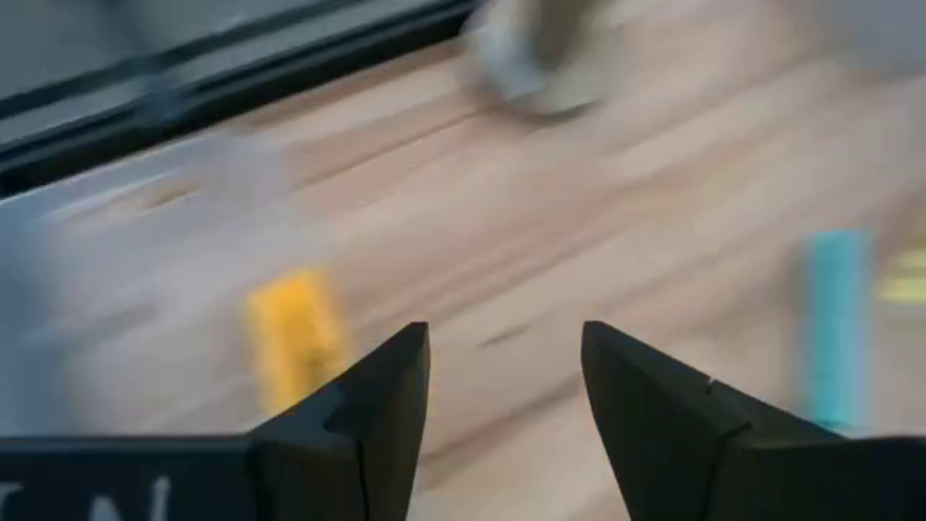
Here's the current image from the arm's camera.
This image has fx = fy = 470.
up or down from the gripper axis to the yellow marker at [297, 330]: Down
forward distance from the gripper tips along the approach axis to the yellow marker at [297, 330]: 0.111 m
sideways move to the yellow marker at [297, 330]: Left: 0.095 m
